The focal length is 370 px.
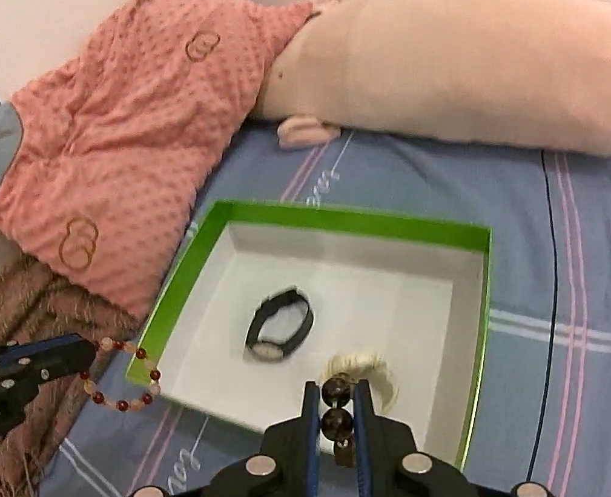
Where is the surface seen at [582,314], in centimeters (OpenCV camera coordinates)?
(27.1, 5.6, 28.8)

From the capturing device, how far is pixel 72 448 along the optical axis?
0.33 m

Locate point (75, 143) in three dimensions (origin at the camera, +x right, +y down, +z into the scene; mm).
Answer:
(-297, -144, 406)

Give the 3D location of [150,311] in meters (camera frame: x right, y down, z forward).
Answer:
(-0.184, 0.069, 0.409)

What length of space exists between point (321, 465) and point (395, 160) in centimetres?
37.7

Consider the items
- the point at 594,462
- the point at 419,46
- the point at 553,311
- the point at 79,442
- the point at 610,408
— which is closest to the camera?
the point at 594,462

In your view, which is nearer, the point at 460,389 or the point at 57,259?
the point at 460,389

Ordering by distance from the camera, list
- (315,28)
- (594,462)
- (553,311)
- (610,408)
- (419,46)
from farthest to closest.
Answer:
(315,28), (419,46), (553,311), (610,408), (594,462)

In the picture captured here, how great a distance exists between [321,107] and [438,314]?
0.33 metres

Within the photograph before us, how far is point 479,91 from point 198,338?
1.399 ft

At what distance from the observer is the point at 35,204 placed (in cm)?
33.1

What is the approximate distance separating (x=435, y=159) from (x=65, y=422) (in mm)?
562

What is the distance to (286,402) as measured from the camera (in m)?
0.31

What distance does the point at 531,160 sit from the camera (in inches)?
16.95

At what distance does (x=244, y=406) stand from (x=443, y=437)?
0.18 meters

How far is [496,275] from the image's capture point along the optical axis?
34.0cm

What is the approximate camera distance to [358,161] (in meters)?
0.49

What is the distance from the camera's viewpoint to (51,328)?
0.35 metres

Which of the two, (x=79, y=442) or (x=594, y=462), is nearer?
(x=594, y=462)

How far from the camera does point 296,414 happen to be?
30.2 cm

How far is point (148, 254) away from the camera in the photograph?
404mm

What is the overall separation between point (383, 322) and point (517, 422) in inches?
6.10
